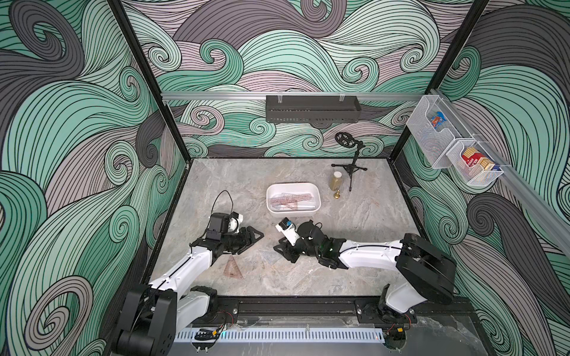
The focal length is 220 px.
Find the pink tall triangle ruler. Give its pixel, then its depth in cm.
(292, 206), 102.6 cm
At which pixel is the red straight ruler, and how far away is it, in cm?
(284, 198), 104.6 cm
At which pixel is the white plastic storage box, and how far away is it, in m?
(289, 199), 1.039 m
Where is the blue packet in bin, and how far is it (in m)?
(439, 118), 0.849 m
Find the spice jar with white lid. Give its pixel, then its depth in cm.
(335, 180), 103.2 cm
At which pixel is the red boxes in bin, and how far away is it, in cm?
(473, 158), 67.1 cm
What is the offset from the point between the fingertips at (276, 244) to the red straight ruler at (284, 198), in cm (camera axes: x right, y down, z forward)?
3.7, -15.2, 22.1
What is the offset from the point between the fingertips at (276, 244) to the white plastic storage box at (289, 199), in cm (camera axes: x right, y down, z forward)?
6.2, -14.7, 21.4
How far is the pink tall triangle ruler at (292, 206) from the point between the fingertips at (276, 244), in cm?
24.6
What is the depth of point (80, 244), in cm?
60.3
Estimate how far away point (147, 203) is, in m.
0.914
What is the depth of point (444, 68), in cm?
86.6
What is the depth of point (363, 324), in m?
0.721
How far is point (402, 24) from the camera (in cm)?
77.6
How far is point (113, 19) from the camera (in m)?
0.732
